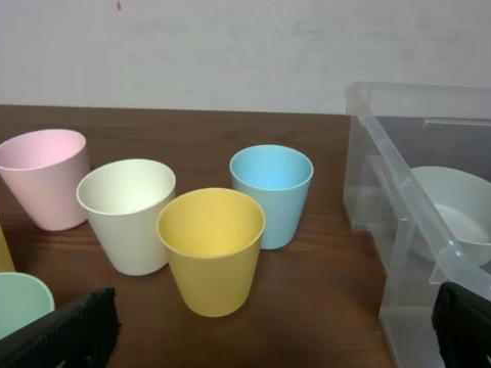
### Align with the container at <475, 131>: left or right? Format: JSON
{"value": "right"}

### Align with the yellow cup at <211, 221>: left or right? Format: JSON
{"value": "left"}

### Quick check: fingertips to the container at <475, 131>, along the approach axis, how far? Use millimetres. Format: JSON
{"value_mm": 287}

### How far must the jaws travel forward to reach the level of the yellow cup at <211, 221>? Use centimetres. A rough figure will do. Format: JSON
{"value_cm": 17}

